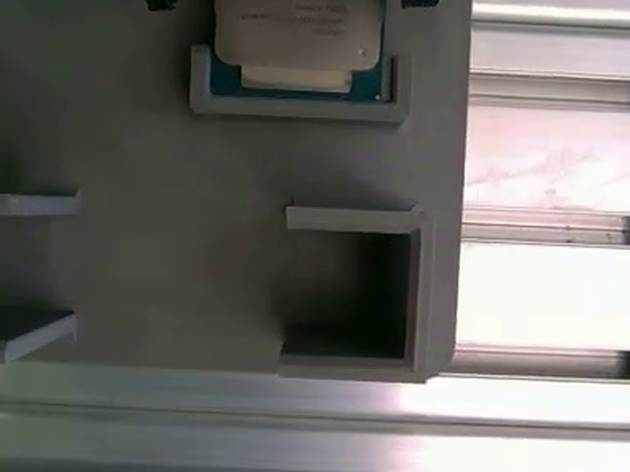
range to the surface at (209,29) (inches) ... 6.9
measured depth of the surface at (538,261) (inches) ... 7.3
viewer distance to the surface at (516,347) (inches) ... 7.4
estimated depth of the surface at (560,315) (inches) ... 7.3
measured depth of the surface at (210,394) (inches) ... 7.4
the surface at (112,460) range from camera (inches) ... 7.4
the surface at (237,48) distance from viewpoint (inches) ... 6.4
